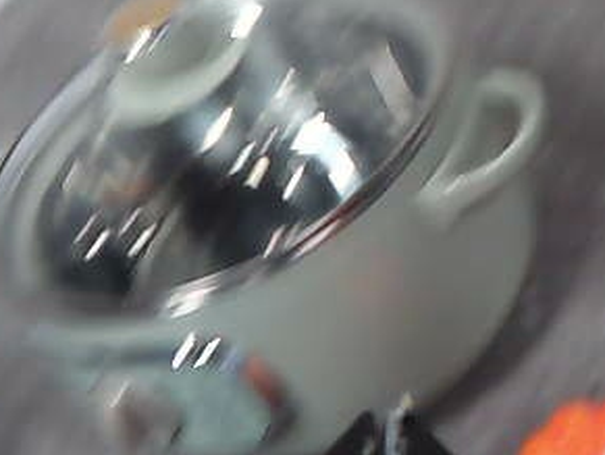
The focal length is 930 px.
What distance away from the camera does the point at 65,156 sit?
506mm

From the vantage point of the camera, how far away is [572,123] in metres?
0.530

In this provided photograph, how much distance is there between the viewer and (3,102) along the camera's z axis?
87.8cm

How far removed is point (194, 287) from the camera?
0.347 meters

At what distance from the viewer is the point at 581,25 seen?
0.588 metres

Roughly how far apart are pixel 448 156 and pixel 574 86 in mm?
217

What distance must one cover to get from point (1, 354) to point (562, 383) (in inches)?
14.42

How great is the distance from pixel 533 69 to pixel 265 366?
12.15 inches

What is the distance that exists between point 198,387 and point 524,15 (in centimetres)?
37.8

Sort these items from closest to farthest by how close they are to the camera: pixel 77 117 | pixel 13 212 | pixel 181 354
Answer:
1. pixel 181 354
2. pixel 13 212
3. pixel 77 117

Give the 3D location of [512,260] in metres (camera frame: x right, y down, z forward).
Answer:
(0.095, 0.015, 0.416)

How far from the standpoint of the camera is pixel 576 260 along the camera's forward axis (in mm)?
459

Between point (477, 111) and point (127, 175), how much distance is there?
21.6 cm

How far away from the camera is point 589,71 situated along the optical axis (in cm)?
55.4

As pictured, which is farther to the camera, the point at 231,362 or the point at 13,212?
the point at 13,212

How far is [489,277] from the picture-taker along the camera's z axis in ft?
1.312

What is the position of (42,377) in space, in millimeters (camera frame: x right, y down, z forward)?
(-155, 90, 579)

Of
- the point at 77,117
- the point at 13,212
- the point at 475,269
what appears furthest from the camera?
the point at 77,117

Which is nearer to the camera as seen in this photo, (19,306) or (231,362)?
(231,362)

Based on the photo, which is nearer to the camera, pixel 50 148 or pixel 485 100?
pixel 485 100

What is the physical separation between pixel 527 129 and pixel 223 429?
171 millimetres

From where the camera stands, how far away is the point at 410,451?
0.113 metres

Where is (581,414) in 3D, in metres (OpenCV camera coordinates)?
(0.104, 0.070, 0.342)
